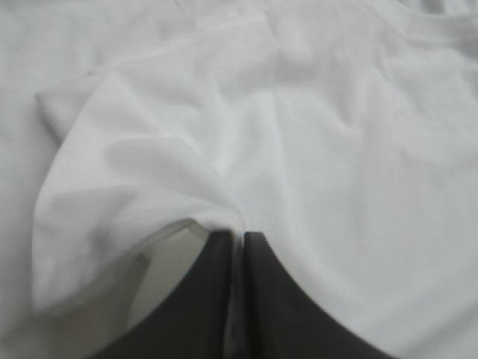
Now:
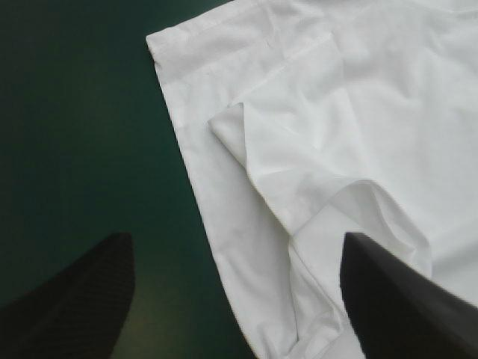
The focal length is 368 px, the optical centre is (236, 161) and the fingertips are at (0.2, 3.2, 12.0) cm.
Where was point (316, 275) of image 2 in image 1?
out of view
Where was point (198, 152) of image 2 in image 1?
[10, 141]
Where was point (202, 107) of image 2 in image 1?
[39, 65]
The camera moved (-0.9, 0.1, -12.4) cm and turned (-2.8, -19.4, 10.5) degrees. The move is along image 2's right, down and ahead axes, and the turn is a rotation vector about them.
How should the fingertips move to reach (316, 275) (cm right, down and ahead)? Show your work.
In image 1: out of view, so can't triangulate
Estimated depth ≈ 28.3 cm
Right of the camera = (x - centre x) · depth / focal length = (316 - 236) · 28.3 / 368 = 6.2 cm
Down from the camera = (y - centre y) · depth / focal length = (275 - 161) · 28.3 / 368 = 8.8 cm
Offset = (right, down, depth) - fingertips = (6.2, 8.8, 28.3) - (0.2, 3.2, 12.0) = (6.0, 5.6, 16.3) cm
Between the fingers? no
